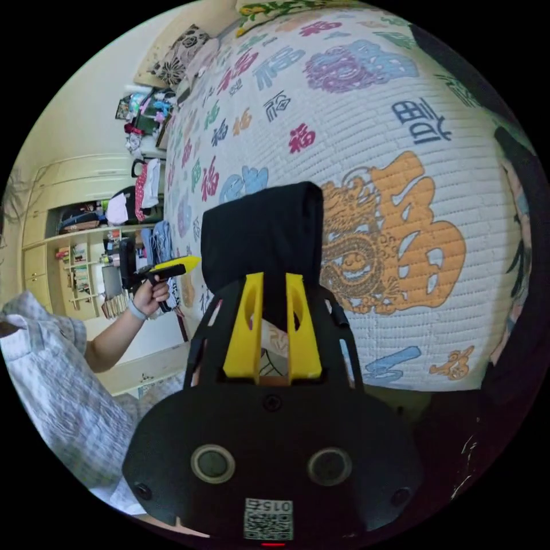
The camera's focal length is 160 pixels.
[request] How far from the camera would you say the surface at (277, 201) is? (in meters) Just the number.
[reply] 0.219
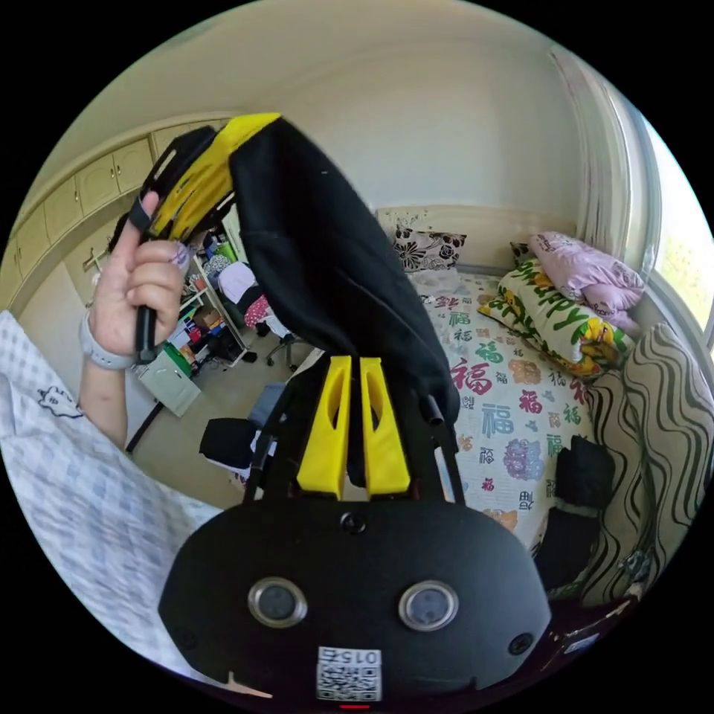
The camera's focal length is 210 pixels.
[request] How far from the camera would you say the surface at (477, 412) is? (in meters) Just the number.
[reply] 0.799
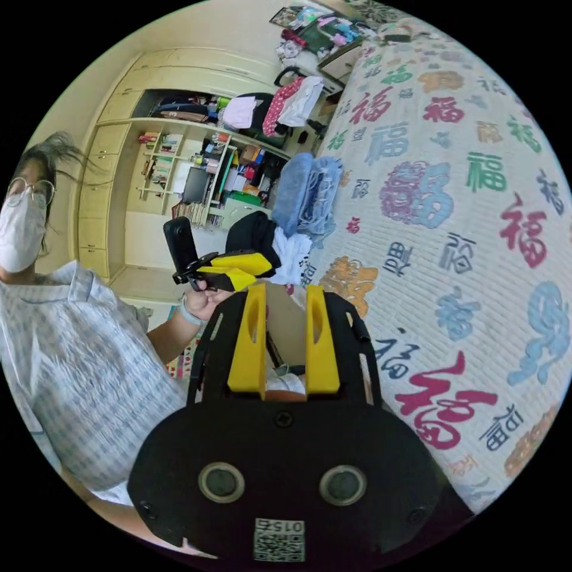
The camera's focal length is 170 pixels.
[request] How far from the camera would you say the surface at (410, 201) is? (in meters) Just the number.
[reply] 0.283
